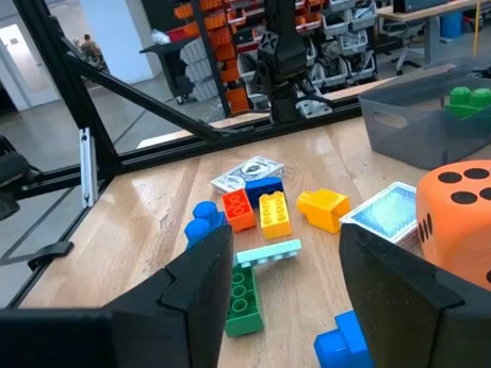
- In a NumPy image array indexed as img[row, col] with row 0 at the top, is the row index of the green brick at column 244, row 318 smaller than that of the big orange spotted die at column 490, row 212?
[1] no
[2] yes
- 1
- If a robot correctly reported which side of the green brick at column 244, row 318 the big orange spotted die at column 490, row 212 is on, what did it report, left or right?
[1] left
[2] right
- 2
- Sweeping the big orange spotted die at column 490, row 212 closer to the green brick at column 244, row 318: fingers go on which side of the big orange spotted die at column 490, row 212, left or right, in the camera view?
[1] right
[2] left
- 1
